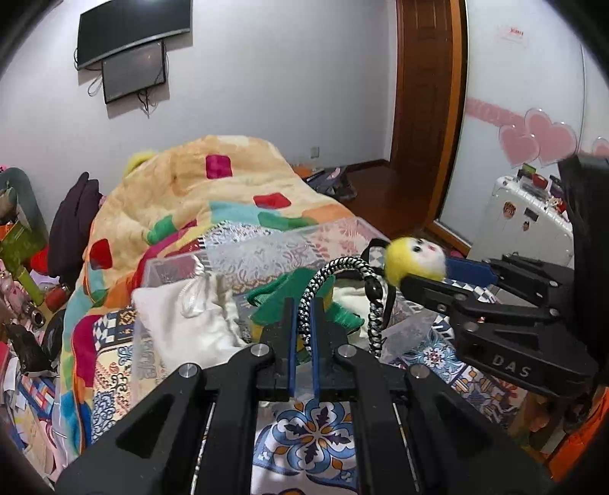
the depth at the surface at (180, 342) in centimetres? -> About 10.8 cm.
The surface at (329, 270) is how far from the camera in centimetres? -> That's 13.5 cm.
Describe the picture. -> Black gripper arms reach toward a clear plastic bin holding cloth items on a patterned cloth, with a colorful blanket, wall-mounted screens and a wooden door behind.
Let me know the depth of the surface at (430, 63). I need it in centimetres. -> I'd estimate 124.0 cm.
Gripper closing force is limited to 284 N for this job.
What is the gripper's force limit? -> The gripper's closing force limit is 284 N.
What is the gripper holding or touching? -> The gripper is at a black-and-white braided loop, which appears to be between its jaws.
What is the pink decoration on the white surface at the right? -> It is a set of pink hearts with a pink band.
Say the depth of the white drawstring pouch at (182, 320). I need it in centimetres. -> 12.3 cm, roughly.
